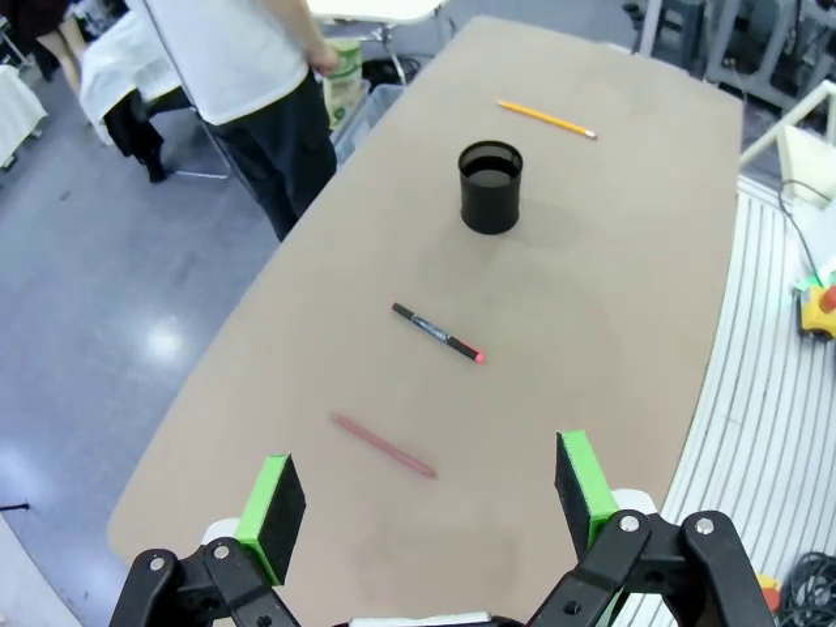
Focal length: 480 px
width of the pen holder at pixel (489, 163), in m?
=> 0.073 meters.
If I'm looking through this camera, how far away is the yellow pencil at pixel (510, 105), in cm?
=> 74.2 centimeters.
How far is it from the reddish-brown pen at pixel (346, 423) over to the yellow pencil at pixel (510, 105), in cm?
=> 58.0 centimeters.
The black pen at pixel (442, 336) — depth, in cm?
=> 57.6 centimeters.
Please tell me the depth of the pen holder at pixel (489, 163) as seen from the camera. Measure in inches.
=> 23.9 inches.
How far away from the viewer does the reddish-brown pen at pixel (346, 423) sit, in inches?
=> 21.6 inches.
